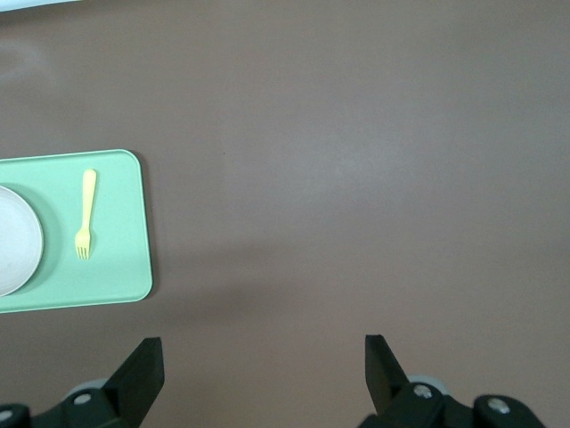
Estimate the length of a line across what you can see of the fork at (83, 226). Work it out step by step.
Real span ≈ 15.6 cm
Edge pixels: (81, 258), (88, 169)
Span in the image = sqrt((88 - 81)^2 + (258 - 169)^2) = 89 px
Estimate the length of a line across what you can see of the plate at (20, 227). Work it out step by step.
Real span ≈ 15.4 cm
Edge pixels: (21, 197), (21, 286)
Span in the image = 286 - 197 = 89 px
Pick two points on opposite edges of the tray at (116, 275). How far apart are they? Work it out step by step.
Real span ≈ 26.8 cm
Edge pixels: (63, 154), (77, 306)
Span in the image = sqrt((77 - 63)^2 + (306 - 154)^2) = 153 px
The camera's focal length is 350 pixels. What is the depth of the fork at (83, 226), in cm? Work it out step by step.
Depth = focal length * real span / span in the image = 350 * 15.6 / 89 = 61.3 cm
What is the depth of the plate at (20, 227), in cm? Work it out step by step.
Depth = focal length * real span / span in the image = 350 * 15.4 / 89 = 60.6 cm
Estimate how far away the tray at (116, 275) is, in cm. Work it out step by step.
Depth = focal length * real span / span in the image = 350 * 26.8 / 153 = 61.3 cm
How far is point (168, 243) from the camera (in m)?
0.605
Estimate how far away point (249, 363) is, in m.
0.616
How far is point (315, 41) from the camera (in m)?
0.588
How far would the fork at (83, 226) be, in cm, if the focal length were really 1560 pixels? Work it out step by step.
Depth = focal length * real span / span in the image = 1560 * 15.6 / 89 = 273.4 cm
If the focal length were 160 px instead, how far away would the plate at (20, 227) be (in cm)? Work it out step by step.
Depth = focal length * real span / span in the image = 160 * 15.4 / 89 = 27.7 cm
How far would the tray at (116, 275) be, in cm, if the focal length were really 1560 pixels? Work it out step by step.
Depth = focal length * real span / span in the image = 1560 * 26.8 / 153 = 273.3 cm
